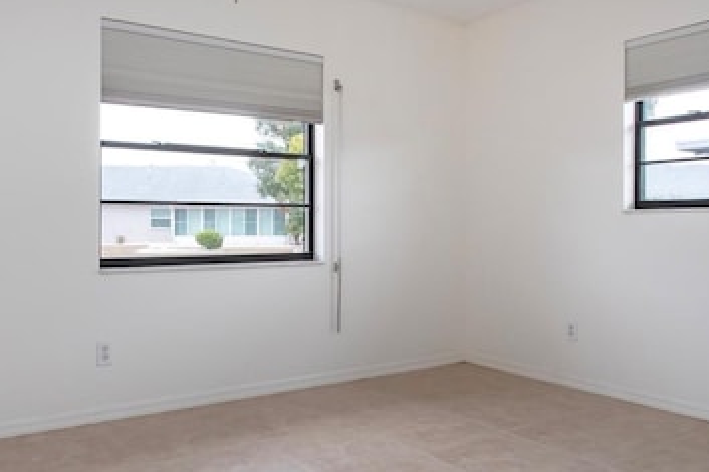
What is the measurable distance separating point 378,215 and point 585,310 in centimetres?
153

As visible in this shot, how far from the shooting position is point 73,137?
351cm

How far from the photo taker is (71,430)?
3331mm

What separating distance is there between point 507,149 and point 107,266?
2935 mm

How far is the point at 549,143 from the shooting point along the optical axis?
4710 mm

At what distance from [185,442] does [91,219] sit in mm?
1300

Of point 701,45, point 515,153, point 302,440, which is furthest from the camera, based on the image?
point 515,153

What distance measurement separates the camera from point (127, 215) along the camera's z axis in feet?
12.4

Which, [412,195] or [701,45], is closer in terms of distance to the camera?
[701,45]

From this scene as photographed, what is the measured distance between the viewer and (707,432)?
3.49 m

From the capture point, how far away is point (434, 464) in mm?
2935

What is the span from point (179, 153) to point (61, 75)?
77 centimetres

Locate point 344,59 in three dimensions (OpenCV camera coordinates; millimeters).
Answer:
(-76, -1169, 4629)

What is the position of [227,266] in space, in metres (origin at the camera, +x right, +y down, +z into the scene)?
(-0.78, 0.19, 4.05)

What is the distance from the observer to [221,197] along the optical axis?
415 cm

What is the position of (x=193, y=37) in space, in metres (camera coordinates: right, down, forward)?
(-0.94, -1.14, 3.97)

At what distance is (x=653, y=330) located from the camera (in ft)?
13.3

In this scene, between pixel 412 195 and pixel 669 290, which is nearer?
pixel 669 290

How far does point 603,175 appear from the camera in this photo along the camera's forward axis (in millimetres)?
4381

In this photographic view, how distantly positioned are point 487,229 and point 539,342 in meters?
0.94

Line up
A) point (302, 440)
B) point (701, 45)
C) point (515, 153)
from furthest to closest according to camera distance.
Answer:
1. point (515, 153)
2. point (701, 45)
3. point (302, 440)

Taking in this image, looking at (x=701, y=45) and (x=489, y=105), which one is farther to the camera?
(x=489, y=105)

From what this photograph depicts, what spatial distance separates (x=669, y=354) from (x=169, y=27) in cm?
345
